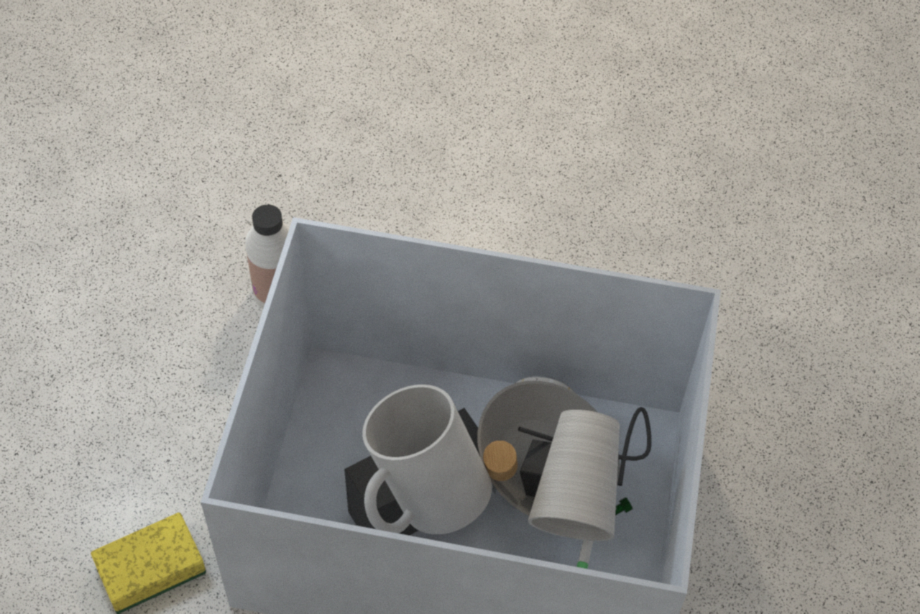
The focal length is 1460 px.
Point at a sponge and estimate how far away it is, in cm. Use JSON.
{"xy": [148, 562], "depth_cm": 136.6}
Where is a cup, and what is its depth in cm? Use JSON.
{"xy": [579, 478], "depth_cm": 125.4}
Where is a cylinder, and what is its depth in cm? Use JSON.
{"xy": [500, 460], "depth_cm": 130.4}
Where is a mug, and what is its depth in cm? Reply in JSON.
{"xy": [430, 474], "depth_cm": 123.8}
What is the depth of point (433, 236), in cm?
162.3
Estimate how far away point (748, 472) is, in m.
1.47
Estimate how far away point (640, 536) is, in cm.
142.1
